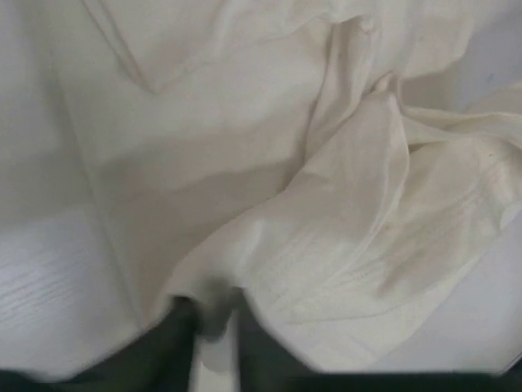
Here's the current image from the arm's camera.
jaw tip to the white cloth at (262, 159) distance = 8.1 centimetres
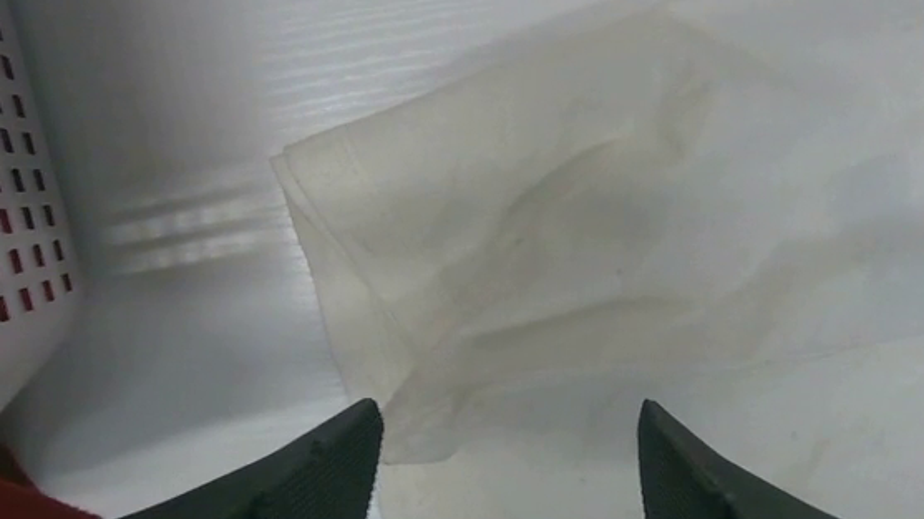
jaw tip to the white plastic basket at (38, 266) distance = 14.1 centimetres
